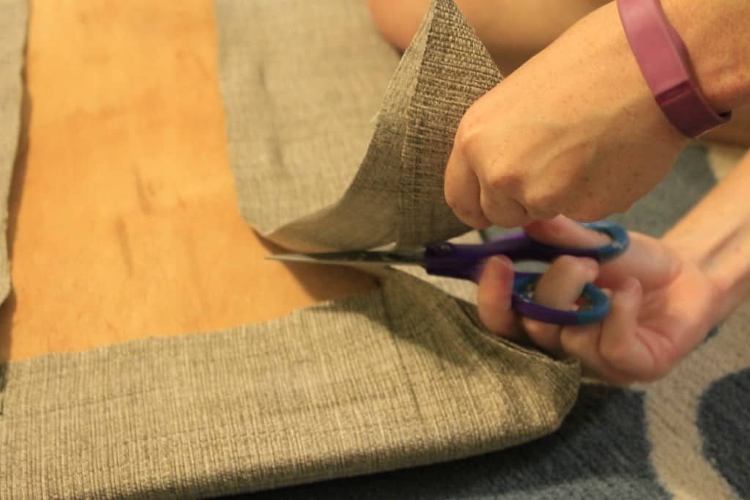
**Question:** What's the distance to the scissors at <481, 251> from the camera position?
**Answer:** 48.8cm.

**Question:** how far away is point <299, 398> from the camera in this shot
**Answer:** 47.5cm.

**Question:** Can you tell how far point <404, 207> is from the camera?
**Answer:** 46.5cm.

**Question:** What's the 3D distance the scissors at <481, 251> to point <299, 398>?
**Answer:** 10.7cm.

